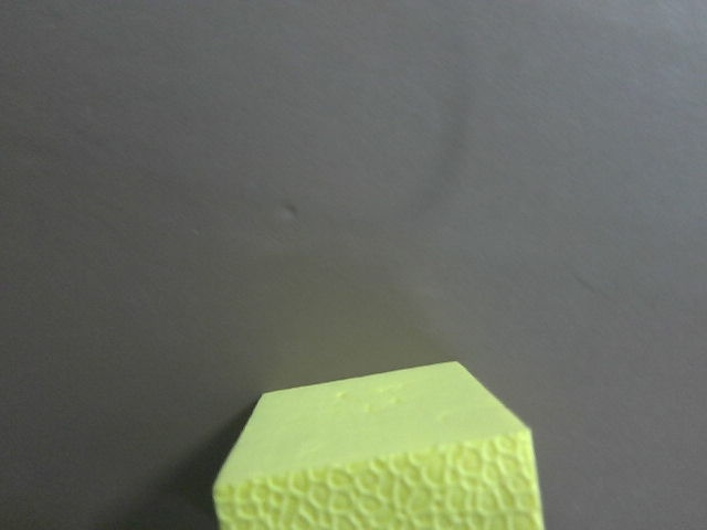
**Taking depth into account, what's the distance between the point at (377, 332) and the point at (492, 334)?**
1.4 inches

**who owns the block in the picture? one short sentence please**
i can't tell who owns it from a photo.

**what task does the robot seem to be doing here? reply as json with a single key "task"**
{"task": "probably approaching a block to pick it up"}

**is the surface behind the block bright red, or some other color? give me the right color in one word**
gray

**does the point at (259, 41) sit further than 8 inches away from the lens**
no

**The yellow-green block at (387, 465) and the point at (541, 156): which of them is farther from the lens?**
the point at (541, 156)

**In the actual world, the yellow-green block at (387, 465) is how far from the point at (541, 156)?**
4.2 inches

